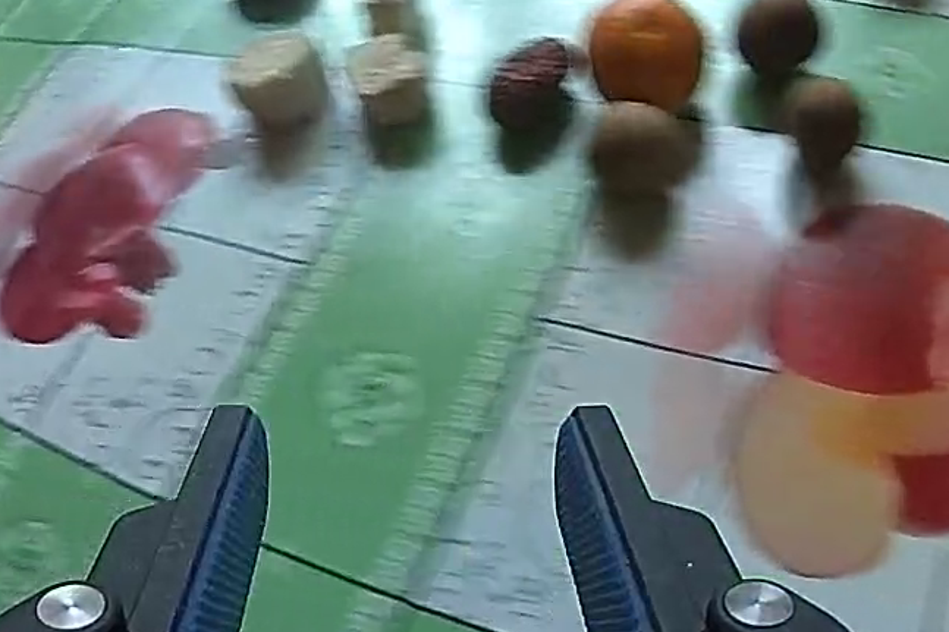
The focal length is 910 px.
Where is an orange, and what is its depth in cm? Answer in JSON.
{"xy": [646, 47], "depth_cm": 20.9}
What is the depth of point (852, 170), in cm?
20.1
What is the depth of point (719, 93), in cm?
22.8
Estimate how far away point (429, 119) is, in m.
0.246
